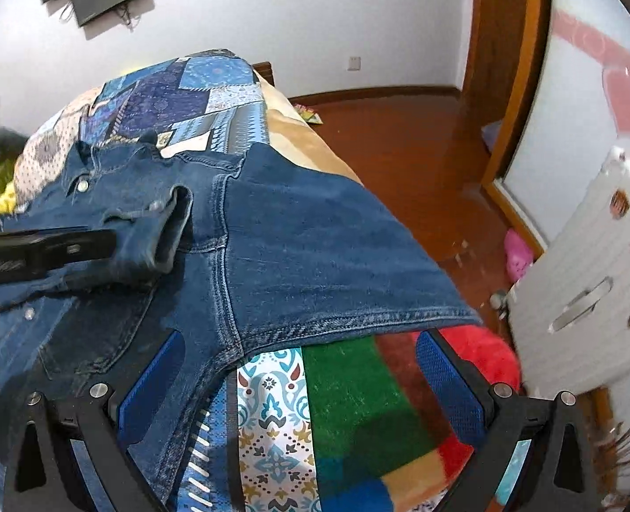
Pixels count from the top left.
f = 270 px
Q: Find a wooden floor. Give the pixel, then the depth in inches. Answer in JSON.
A: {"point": [396, 140], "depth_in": 49}
Q: Please verify whether the lens is less than 40 inches from the blue patchwork quilt seen at (201, 91). Answer in JSON.
A: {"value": true}
Q: which of the folded-over sleeve cuff and pixel (340, 410) does the camera see from farther away
Answer in JSON.
A: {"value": "folded-over sleeve cuff"}
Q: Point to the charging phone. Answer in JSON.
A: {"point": null}
Q: Depth check: which is nearer the camera, pixel (280, 64) or pixel (495, 275)? Answer in JSON.
A: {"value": "pixel (495, 275)"}
